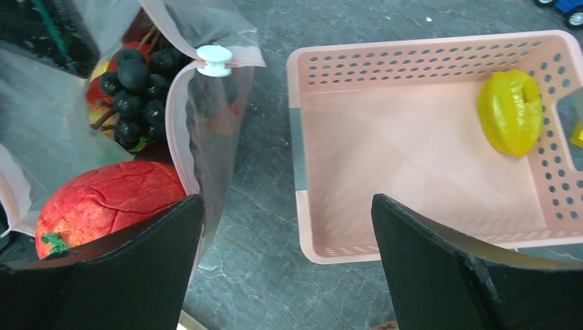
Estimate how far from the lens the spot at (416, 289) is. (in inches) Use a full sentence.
From the lens, the spot at (416, 289) is about 3.9 inches away.
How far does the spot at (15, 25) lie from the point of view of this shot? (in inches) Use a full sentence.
In this image, the depth of the spot at (15, 25) is roughly 4.2 inches.
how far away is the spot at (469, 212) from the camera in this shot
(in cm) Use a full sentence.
The depth of the spot at (469, 212) is 33.9 centimeters.
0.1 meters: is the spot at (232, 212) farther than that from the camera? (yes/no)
Yes
